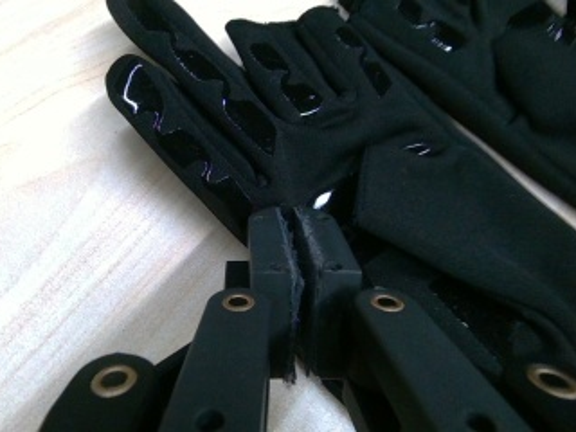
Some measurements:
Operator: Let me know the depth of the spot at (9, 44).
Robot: ~126 millimeters.
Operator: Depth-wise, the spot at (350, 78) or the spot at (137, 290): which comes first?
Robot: The spot at (137, 290).
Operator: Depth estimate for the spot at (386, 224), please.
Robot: ~105 millimeters.
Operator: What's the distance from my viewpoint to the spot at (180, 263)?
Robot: ~112 millimeters.
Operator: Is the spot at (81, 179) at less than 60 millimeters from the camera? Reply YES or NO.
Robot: NO.
